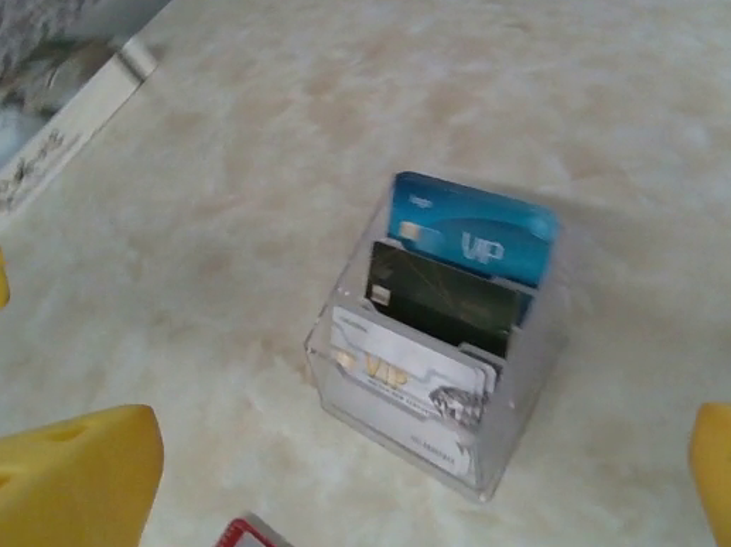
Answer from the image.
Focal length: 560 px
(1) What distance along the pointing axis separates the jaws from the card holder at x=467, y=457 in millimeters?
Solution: approximately 109 millimeters
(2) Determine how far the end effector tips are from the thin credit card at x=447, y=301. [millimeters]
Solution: approximately 171 millimeters
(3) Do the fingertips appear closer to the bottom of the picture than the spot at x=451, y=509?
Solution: no
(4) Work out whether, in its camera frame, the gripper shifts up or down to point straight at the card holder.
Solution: down
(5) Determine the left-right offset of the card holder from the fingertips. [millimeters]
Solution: right by 19 millimeters
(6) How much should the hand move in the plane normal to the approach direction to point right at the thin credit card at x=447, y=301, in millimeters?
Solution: right by 11 millimeters / down by 76 millimeters
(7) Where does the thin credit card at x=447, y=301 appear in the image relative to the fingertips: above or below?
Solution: above
